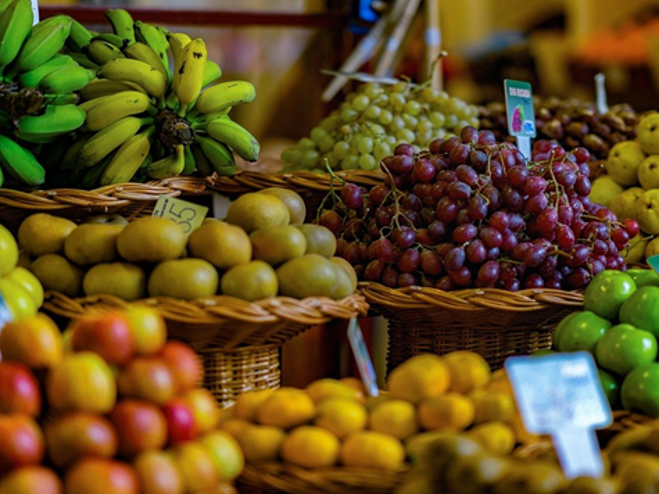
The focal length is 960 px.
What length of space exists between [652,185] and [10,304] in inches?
62.9

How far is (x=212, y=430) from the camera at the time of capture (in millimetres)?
1237

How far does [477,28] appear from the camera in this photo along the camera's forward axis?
6.88m

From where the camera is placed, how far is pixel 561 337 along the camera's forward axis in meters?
1.71

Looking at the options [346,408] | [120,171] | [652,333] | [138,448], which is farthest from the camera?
[120,171]

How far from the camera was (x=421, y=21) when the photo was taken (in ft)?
11.6

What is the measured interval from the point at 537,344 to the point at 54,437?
1.12m

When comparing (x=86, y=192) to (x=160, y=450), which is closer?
(x=160, y=450)

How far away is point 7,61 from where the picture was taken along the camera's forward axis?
5.92 ft

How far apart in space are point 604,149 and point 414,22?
3.75 ft

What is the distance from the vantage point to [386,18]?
3.57 m

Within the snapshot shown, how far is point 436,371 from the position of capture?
1.39 m

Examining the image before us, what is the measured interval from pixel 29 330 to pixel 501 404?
0.65 metres

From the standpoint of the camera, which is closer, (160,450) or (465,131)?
(160,450)

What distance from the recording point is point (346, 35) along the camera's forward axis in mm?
3949

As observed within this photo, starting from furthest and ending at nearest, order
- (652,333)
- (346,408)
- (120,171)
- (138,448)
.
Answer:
(120,171), (652,333), (346,408), (138,448)

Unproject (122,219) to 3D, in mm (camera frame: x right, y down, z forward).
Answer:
(-389, -51, 1816)

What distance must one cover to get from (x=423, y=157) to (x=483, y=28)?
5.17m

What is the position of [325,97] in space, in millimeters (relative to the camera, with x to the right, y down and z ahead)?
(-14, -489, 3154)

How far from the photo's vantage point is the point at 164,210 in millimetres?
1734

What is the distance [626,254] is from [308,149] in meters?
0.84

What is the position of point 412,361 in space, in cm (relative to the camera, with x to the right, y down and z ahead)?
(12, 17, 143)

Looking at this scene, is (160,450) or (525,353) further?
(525,353)
